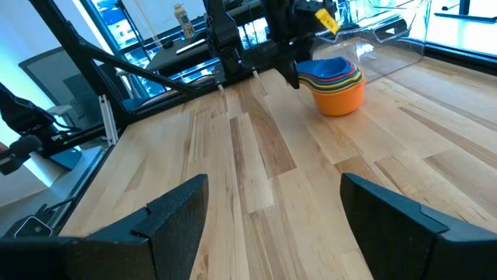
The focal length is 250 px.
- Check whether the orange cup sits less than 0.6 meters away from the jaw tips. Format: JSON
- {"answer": true}
